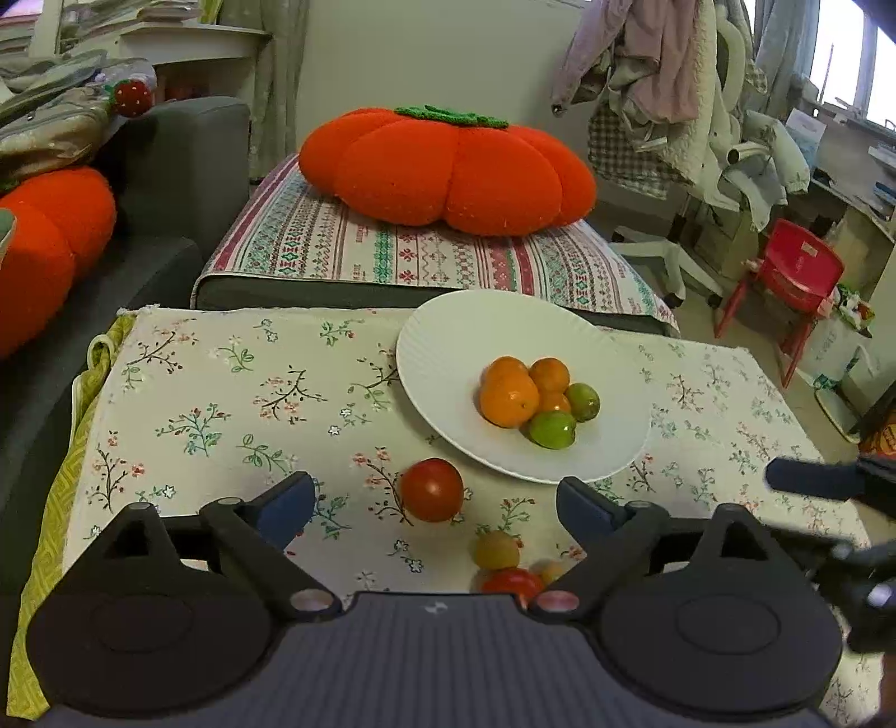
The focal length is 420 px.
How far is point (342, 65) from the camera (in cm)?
142.5
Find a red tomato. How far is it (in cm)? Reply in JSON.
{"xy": [430, 486], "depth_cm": 24.6}
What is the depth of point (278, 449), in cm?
27.6
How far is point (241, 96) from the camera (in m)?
1.345
